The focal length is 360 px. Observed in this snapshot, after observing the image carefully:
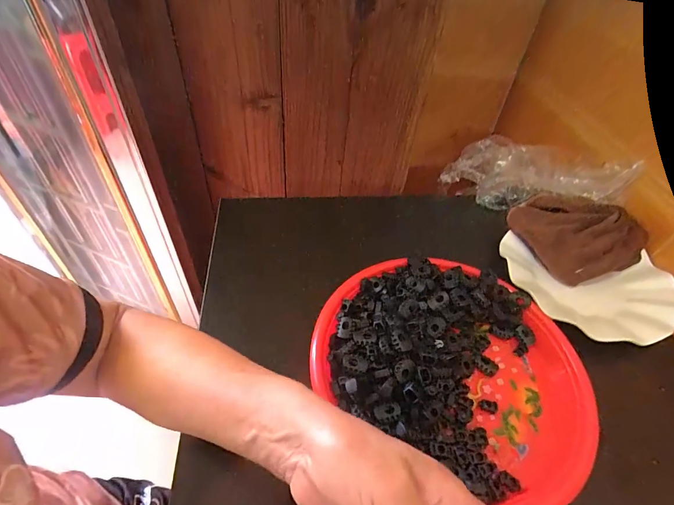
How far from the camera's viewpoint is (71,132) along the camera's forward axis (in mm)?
549

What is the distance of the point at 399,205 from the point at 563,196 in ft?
0.760

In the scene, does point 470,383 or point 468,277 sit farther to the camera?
point 468,277

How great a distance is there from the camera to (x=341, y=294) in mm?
372

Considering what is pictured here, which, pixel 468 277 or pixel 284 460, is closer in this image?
pixel 284 460

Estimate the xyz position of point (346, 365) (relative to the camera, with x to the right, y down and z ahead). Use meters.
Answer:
(0.008, 0.097, 0.312)

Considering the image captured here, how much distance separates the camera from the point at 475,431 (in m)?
0.302

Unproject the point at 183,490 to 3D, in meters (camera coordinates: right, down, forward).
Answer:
(-0.182, 0.283, 0.430)

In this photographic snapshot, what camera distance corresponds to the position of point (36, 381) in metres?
0.249

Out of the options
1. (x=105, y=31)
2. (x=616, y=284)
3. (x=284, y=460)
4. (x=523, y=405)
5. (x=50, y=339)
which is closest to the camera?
(x=284, y=460)

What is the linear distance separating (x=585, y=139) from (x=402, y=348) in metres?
0.502

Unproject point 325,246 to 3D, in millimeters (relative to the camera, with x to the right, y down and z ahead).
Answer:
(-21, -10, 659)

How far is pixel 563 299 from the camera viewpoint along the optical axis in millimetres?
415

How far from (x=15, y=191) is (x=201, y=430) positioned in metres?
0.797

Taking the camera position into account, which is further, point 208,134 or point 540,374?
point 208,134

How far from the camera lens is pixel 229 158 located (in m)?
0.457

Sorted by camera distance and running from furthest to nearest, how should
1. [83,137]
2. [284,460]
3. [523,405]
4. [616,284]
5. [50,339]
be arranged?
[83,137] → [616,284] → [523,405] → [50,339] → [284,460]

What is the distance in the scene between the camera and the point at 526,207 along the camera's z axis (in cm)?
46.5

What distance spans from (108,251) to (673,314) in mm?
957

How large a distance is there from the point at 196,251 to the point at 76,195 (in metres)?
0.253

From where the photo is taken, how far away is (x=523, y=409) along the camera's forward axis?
32.4cm

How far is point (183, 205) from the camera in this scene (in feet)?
1.976

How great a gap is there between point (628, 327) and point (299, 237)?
0.479 meters
